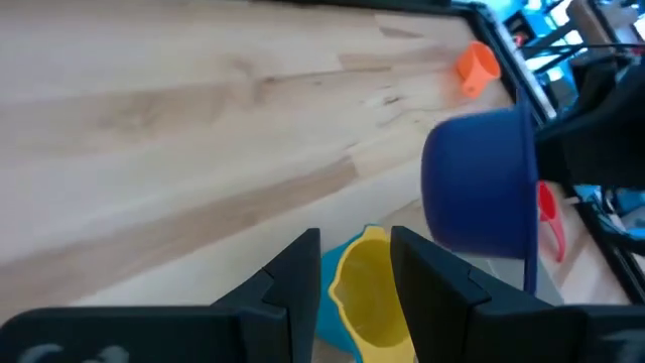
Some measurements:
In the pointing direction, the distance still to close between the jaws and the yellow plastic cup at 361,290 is 13.3 centimeters.
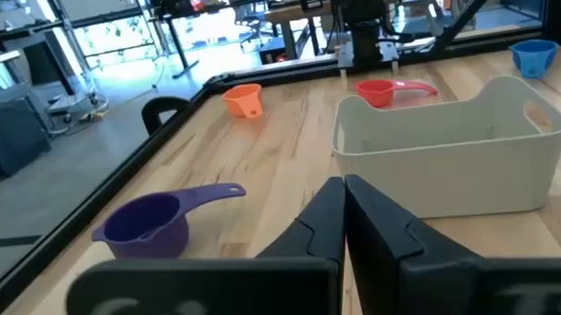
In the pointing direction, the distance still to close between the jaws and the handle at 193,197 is 21.3 centimeters.
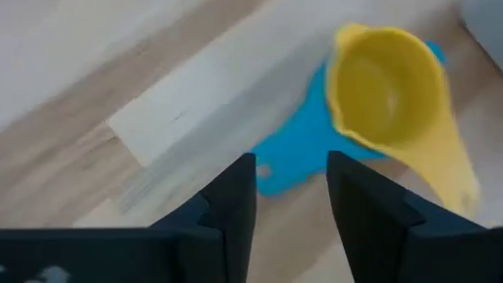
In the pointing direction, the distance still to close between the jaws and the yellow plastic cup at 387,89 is 14.0 centimeters.
